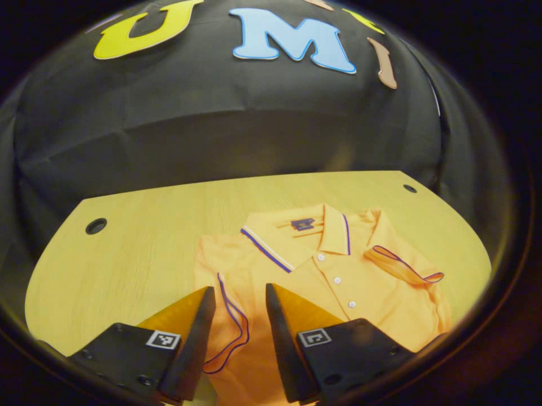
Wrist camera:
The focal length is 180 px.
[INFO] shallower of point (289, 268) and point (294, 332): point (294, 332)
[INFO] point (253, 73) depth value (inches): 12.4
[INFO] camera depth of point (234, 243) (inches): 9.4
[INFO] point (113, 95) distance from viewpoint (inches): 9.1
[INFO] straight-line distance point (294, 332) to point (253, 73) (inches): 19.2
